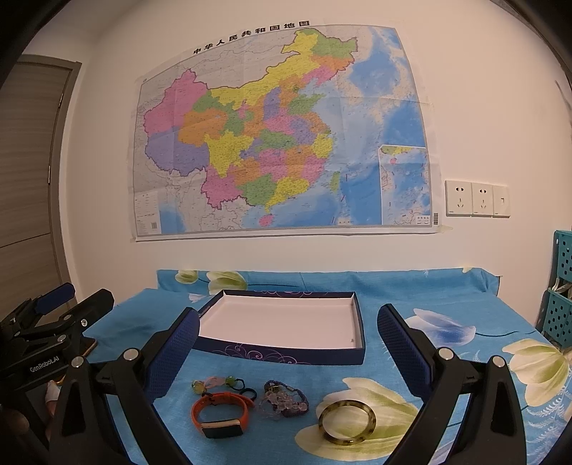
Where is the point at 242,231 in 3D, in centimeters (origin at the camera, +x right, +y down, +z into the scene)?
(-11.5, -4.0, 55.1)

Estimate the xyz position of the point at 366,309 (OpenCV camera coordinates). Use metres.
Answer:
(0.160, 0.125, 0.408)

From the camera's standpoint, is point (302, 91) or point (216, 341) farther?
point (302, 91)

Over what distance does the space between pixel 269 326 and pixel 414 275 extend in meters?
0.357

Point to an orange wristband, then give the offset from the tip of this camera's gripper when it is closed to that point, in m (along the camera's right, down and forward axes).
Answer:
[222,415], offset (-0.076, 0.156, 0.060)

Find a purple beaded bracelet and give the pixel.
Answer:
(284, 401)

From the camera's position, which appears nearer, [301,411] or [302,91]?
[301,411]

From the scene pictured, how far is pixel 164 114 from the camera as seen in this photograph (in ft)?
1.730

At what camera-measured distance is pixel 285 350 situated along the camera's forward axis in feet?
0.903

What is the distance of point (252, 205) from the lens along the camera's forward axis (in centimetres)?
53.0

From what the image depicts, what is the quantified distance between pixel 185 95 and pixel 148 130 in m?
0.177

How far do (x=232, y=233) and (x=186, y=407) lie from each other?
43.2cm

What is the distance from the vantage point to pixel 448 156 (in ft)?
1.309

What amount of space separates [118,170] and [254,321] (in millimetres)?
757

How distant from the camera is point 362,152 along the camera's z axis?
448 mm

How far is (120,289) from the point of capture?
732 millimetres

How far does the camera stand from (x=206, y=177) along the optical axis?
0.541m

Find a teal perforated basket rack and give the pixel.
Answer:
[560,290]

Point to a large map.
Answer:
(279,132)

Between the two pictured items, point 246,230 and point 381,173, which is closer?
point 381,173

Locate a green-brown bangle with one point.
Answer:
(347, 422)

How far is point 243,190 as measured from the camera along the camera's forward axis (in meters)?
0.526

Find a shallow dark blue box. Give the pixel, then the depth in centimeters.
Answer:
(282, 352), 27.8 centimeters
